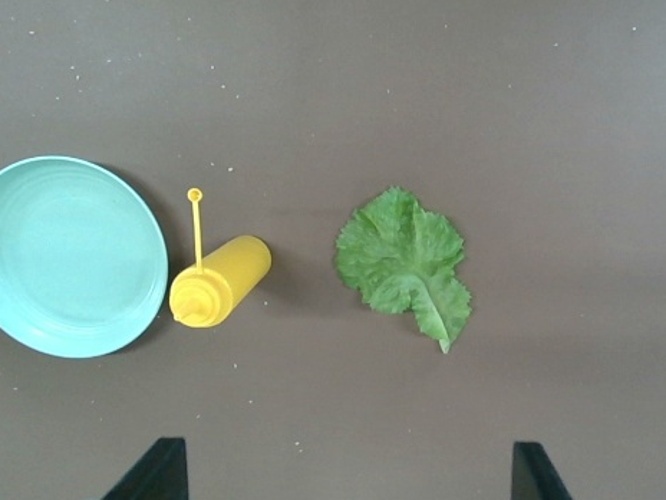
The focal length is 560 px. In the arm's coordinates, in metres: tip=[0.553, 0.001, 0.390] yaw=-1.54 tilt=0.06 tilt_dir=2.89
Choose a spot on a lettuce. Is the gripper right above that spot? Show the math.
Lettuce: pixel (398, 250)
Going straight down, the gripper lands at: (382, 246)
Gap right in the picture ≈ 0.015 m
Gap up in the picture ≈ -0.003 m
Picture right, in the arm's axes = (cos(yaw), sin(yaw)) = (cos(-1.54), sin(-1.54)) = (0.031, -1.000)
Picture up, in the arm's axes = (-sin(yaw), cos(yaw)) = (1.000, 0.031)
Move = gap right · picture right + gap up · picture up = 0.015 · (0.031, -1.000) + (-0.003) · (1.000, 0.031) = (-0.003, -0.015) m
New position = tip + move = (0.553, 0.001) + (-0.003, -0.015) = (0.550, -0.014) m
Length of the move = √((-0.003)² + (-0.015)²) = 0.015 m
Lined up (within 0.02 m)? 0.015 < 0.02, so yes
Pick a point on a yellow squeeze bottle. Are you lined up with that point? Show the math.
Yellow squeeze bottle: pixel (210, 286)
Going straight down, the gripper lands at: (382, 246)
Gap right in the picture ≈ -0.124 m
Gap up in the picture ≈ -0.006 m
Picture right, in the arm's axes = (cos(yaw), sin(yaw)) = (cos(-1.54), sin(-1.54)) = (0.031, -1.000)
Picture up, in the arm's axes = (-sin(yaw), cos(yaw)) = (1.000, 0.031)
Move = gap right · picture right + gap up · picture up = -0.124 · (0.031, -1.000) + (-0.006) · (1.000, 0.031) = (-0.010, 0.124) m
New position = tip + move = (0.553, 0.001) + (-0.010, 0.124) = (0.543, 0.125) m
Length of the move = √((-0.010)² + 0.124²) = 0.124 m
Lined up (within 0.02 m)? 0.124 ≥ 0.02, so no
